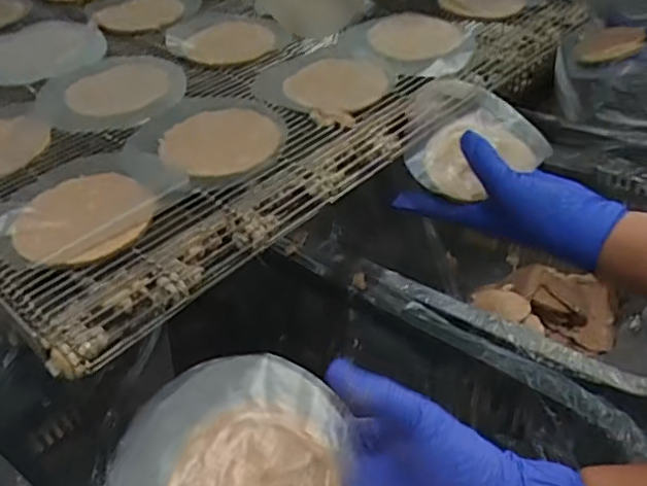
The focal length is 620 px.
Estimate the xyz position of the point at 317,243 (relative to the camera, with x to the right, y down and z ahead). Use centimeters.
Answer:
(-0.6, 0.1, 62.7)

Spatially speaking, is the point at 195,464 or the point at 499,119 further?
the point at 499,119

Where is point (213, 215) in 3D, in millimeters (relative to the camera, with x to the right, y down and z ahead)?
(-72, -18, 408)

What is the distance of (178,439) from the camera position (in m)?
0.32

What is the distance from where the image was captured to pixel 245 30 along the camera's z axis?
598 millimetres

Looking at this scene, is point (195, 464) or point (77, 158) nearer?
point (195, 464)

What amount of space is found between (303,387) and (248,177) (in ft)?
0.55

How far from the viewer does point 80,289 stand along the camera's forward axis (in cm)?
36.6

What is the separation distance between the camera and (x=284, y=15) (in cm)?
83.9

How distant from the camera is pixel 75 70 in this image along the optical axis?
0.56m

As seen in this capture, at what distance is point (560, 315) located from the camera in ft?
2.58

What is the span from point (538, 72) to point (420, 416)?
2.679ft

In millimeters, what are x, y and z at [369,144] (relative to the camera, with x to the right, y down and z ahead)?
(34, -74, 462)

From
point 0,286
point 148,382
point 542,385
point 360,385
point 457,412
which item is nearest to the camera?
point 360,385

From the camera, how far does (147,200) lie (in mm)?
404

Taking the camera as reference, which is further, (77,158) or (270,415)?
(77,158)

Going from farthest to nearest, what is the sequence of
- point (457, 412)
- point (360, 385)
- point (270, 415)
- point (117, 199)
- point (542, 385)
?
point (457, 412), point (542, 385), point (117, 199), point (270, 415), point (360, 385)

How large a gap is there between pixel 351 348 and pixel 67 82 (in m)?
0.36

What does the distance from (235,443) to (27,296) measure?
0.506 feet

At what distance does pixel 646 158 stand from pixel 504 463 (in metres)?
0.56

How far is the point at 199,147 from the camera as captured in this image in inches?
17.71

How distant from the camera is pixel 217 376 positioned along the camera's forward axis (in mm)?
329

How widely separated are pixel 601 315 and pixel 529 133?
1.374 feet
